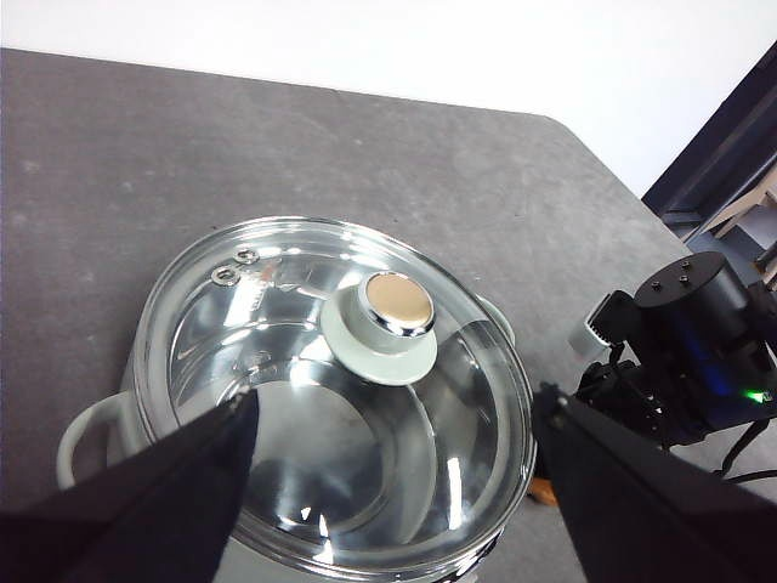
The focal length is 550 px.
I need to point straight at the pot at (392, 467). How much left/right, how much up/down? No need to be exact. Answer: Left: 0cm / down: 19cm.
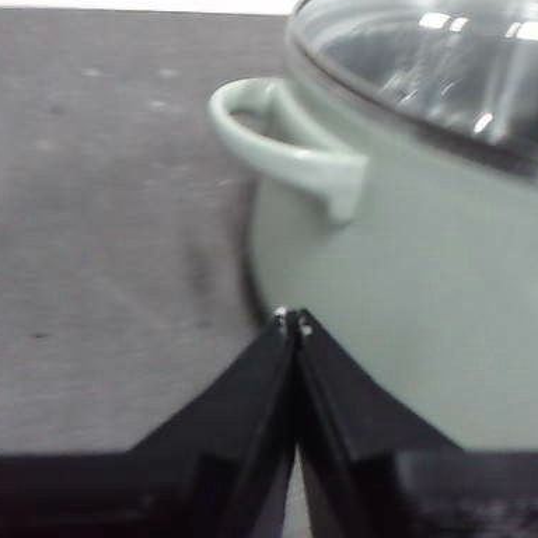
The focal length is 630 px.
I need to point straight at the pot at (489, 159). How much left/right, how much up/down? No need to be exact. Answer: Right: 6cm / up: 2cm.
